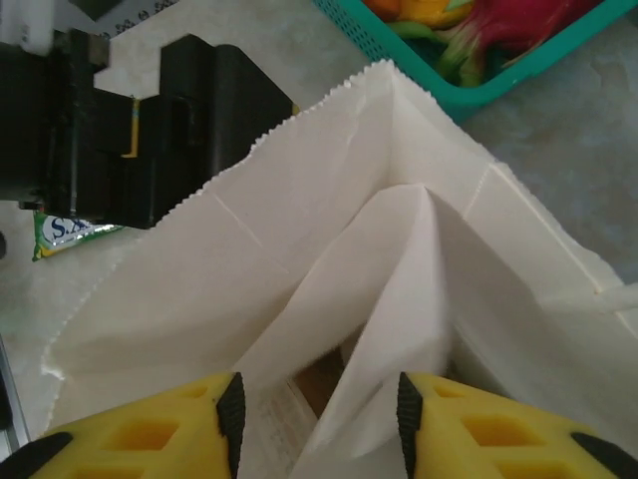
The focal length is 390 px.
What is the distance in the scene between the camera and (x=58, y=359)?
8.6 cm

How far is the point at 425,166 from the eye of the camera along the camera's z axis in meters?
0.113

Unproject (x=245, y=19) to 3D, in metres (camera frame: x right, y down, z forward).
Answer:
(-0.086, -0.263, 0.456)

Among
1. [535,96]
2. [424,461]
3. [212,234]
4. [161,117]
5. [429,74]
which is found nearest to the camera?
[424,461]

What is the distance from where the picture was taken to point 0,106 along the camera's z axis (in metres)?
0.120

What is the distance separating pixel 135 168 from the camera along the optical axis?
5.17 inches

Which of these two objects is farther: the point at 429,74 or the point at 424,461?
the point at 429,74

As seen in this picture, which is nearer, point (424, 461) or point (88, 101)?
point (424, 461)

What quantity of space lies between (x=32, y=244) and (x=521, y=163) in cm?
49.7

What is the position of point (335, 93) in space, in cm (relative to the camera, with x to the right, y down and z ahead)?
(0.4, -3.7, 9.7)

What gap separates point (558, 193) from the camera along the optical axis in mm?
354

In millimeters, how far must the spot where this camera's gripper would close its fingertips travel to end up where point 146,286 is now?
50

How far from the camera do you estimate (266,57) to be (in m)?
0.436

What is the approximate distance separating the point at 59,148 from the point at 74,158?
0.014 m

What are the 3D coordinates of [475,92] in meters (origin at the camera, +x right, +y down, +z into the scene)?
(0.110, -0.107, 0.275)

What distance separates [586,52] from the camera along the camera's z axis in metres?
0.390

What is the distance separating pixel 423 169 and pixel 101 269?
371 mm

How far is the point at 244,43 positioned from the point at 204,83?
365 mm

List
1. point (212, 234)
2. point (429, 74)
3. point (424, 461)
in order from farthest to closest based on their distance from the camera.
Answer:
point (429, 74) > point (212, 234) > point (424, 461)

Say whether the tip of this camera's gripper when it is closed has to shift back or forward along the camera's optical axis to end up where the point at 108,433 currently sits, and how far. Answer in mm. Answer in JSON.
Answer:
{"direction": "back", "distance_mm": 28}

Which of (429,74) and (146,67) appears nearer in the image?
(429,74)

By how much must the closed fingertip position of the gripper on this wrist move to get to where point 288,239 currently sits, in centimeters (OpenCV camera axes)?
(-1.0, -3.7, 2.5)

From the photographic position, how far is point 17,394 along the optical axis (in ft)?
1.186

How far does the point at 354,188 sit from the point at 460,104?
195 millimetres

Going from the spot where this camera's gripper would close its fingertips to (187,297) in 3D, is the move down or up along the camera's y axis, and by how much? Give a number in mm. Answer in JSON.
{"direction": "up", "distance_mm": 21}

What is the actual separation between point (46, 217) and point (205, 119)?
1.130 feet

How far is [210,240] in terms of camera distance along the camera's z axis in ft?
0.336
